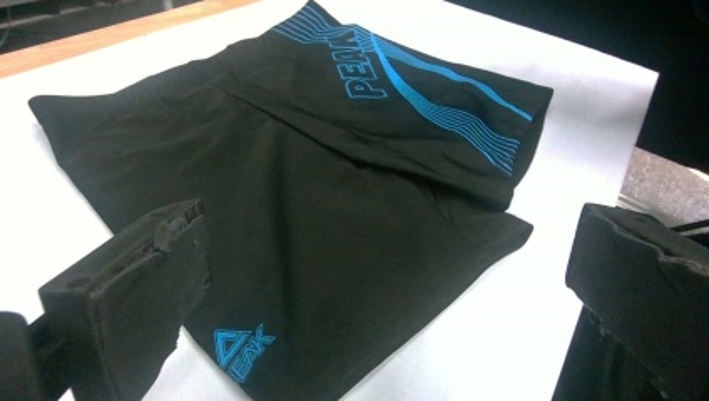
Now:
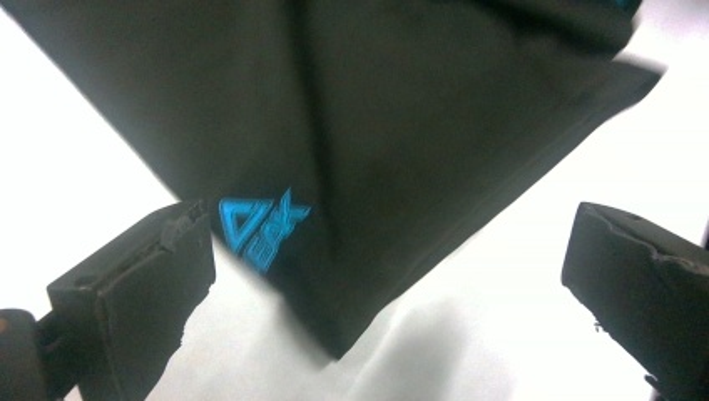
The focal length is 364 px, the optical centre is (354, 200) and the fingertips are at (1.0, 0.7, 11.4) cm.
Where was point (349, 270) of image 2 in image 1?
[302, 381]
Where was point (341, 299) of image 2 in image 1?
out of view
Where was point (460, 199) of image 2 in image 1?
[385, 326]
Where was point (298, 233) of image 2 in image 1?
[267, 353]
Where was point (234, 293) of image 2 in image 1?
[215, 395]
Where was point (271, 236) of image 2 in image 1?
[248, 356]
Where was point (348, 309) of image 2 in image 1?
out of view
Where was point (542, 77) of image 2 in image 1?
[451, 229]
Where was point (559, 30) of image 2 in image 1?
[461, 196]
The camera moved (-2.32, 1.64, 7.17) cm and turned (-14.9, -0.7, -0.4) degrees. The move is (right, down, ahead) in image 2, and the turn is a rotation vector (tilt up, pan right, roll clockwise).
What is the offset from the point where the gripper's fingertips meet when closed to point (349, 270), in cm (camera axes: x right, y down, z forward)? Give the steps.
Match in image 1: (302, 381)
Lens distortion: small
Corrected for the turn = (302, 381) rotated by (14.9, 0.7, 0.4) degrees = (310, 274)
Parallax in x = 310 − 349 = -39 px
Pixels from centre = 310 − 354 = -44 px
Depth = (focal length × move right − pixels from centre × move ahead) ÷ parallax = (364 × (-2.32) − (-44) × 7.17) ÷ (-39) = (-844.48 − (-315.48)) ÷ (-39) = -529 ÷ (-39) = 13.6 cm
Right of the camera = (x − centre x) × depth ÷ focal length = (349 − 354) × 13.6 ÷ 364 = -0.2 cm
Down from the camera = (y − centre y) × depth ÷ focal length = (270 − 200) × 13.6 ÷ 364 = 2.6 cm
Offset = (right, down, depth) − fingertips = (-0.2, 2.6, 13.6) − (1.0, 0.7, 11.4) = (-1.2, 1.9, 2.2) cm
Between the fingers? no
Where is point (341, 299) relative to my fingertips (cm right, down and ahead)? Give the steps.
Match in image 1: out of view, so can't triangulate
Depth ≈ 12.1 cm
Right of the camera = (x − centre x) × depth ÷ focal length = (341 − 354) × 12.1 ÷ 364 = -0.4 cm
Down from the camera = (y − centre y) × depth ÷ focal length = (299 − 200) × 12.1 ÷ 364 = 3.3 cm
Offset = (right, down, depth) − fingertips = (-0.4, 3.3, 12.1) − (1.0, 0.7, 11.4) = (-1.4, 2.6, 0.7) cm
Between the fingers? no
